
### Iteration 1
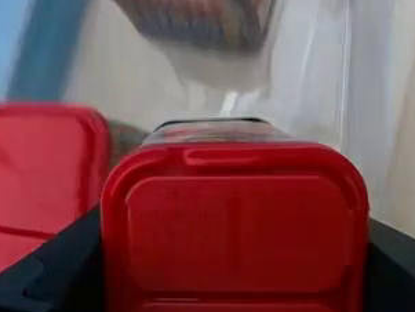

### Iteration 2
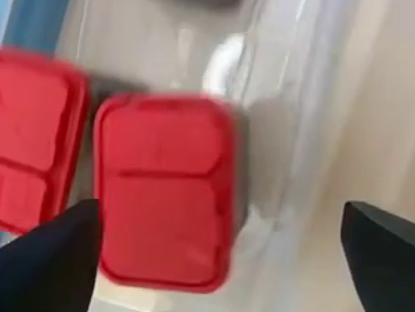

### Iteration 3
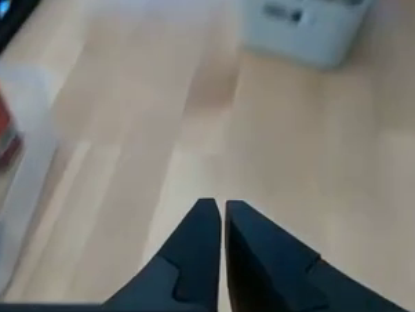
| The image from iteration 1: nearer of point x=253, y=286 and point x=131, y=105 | point x=253, y=286 |
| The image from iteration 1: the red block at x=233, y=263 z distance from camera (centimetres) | 7.6 |
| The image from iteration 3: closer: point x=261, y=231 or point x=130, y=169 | point x=261, y=231 |
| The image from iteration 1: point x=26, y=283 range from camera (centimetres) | 6.2 |
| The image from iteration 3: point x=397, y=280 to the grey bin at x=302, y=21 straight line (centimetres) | 26.0 |
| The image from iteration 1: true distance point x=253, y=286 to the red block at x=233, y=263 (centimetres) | 0.5 |
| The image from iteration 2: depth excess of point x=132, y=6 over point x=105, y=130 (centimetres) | 8.1 |
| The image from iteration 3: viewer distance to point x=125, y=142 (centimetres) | 42.7 |
